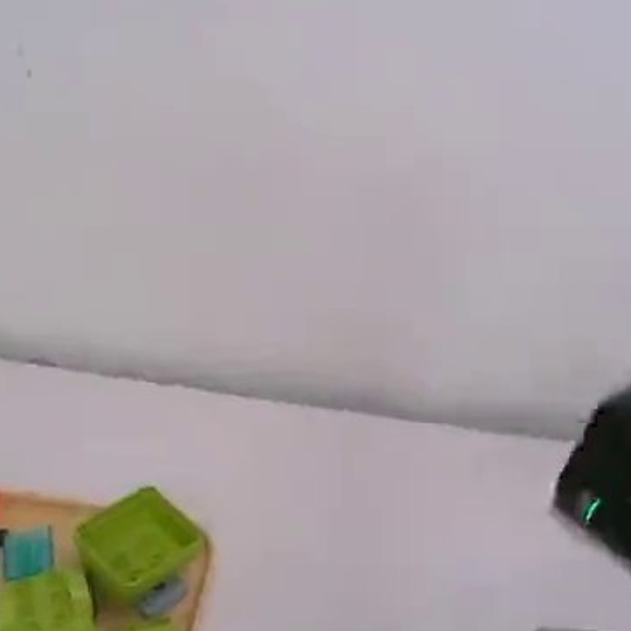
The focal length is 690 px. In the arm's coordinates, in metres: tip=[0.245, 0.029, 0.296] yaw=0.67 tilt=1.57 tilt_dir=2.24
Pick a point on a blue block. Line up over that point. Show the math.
Blue block: pixel (164, 598)
Going straight down, the gripper lands: below the image
Offset right in the image ≈ -0.069 m
Offset up in the image ≈ 0.242 m
Image right, in the arm's axes = (cos(yaw), sin(yaw)) = (cos(0.67), sin(0.67)) = (0.784, 0.621)
Image up, in the arm's axes = (-sin(yaw), cos(yaw)) = (-0.621, 0.784)
Move = offset right · image right + offset up · image up = -0.069 · (0.784, 0.621) + 0.242 · (-0.621, 0.784) = (-0.204, 0.147) m
New position = tip + move = (0.245, 0.029) + (-0.204, 0.147) = (0.041, 0.176) m
Distance to move = √((-0.204)² + 0.147²) = 0.251 m
Lined up to begin with (within 0.02 m)? 0.251 ≥ 0.02, so no
